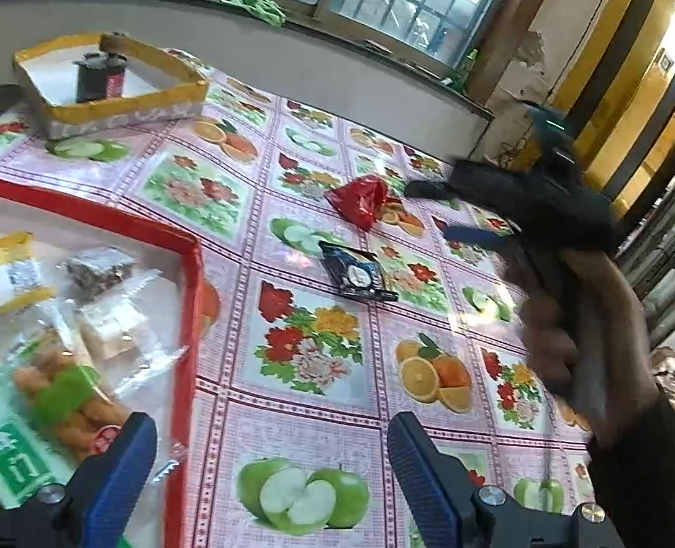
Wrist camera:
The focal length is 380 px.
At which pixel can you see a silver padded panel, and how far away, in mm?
I can't spot any silver padded panel.
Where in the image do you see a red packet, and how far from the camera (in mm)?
(359, 198), 419 millimetres
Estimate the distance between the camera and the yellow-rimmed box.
313 millimetres, roughly.
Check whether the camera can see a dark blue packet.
yes
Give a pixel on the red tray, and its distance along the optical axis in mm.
(188, 309), 213 millimetres
